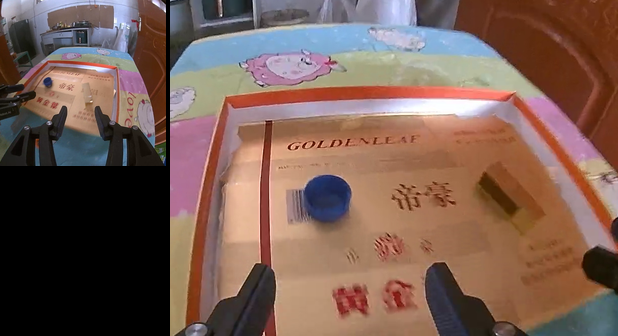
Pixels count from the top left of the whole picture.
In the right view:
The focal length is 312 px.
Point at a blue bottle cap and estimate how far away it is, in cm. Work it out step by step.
Position in the image: (328, 198)
Opposite edges: (320, 222), (330, 174)
Apparent span = √((330 - 320)² + (222 - 174)²) = 49 px
True span ≈ 3.3 cm
Depth = focal length × true span / apparent span = 312 × 3.3 / 49 = 21.0 cm
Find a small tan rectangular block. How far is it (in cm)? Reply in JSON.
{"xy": [510, 198], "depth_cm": 20.9}
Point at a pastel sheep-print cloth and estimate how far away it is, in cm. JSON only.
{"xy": [285, 68], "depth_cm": 37.0}
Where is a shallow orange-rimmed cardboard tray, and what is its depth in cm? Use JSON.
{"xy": [206, 189], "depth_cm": 18.8}
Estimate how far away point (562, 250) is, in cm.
20.1
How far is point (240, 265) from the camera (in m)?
0.18
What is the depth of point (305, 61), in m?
0.38
